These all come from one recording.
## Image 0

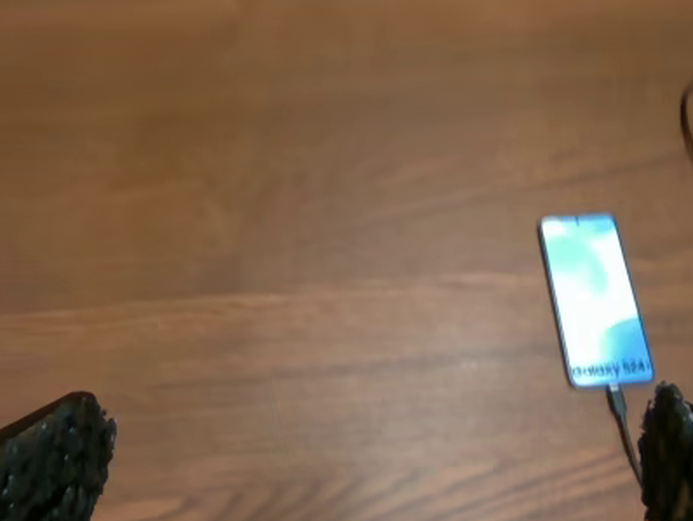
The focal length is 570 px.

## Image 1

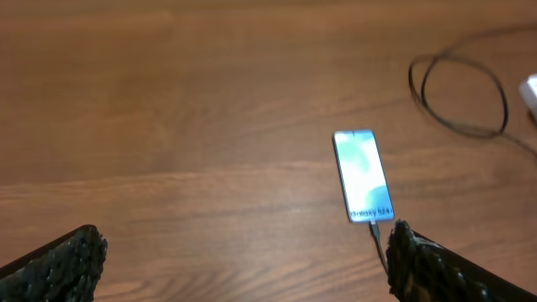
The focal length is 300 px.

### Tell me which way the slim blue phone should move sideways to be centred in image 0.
Left

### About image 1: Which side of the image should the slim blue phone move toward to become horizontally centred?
Left

